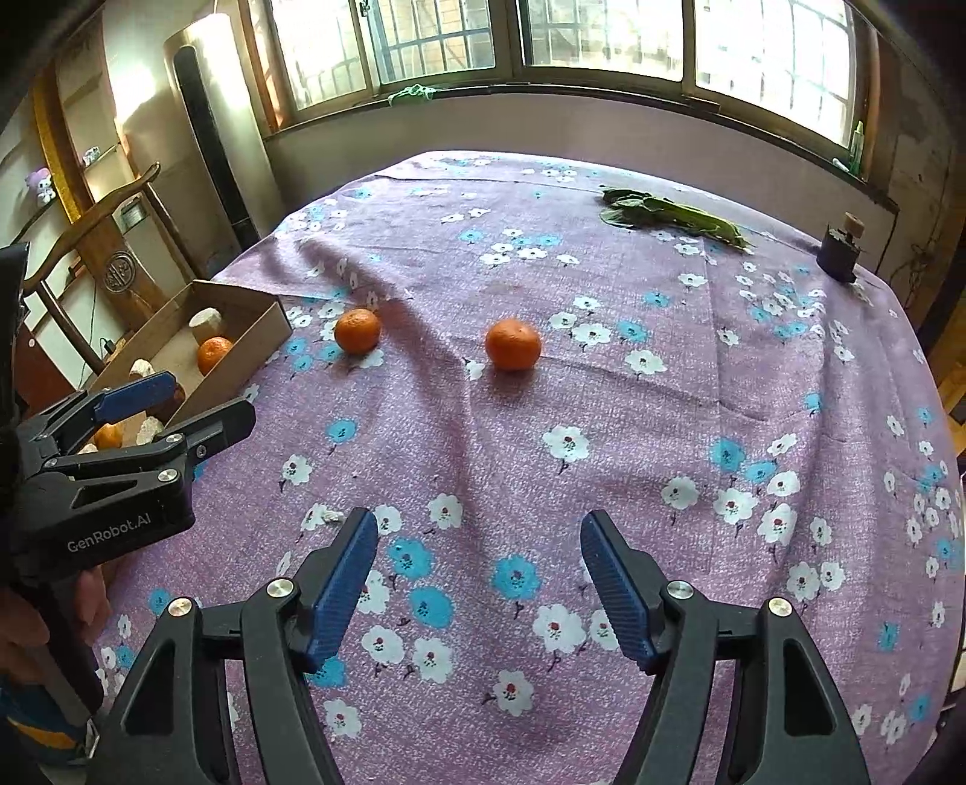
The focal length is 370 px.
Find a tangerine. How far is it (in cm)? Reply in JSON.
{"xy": [212, 350], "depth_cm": 24.7}
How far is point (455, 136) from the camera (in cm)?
108.8
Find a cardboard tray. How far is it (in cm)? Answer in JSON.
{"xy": [256, 328], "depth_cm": 25.3}
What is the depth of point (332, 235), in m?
0.412
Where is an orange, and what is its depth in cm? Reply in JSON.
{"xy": [514, 347], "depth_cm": 21.7}
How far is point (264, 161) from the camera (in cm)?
133.5
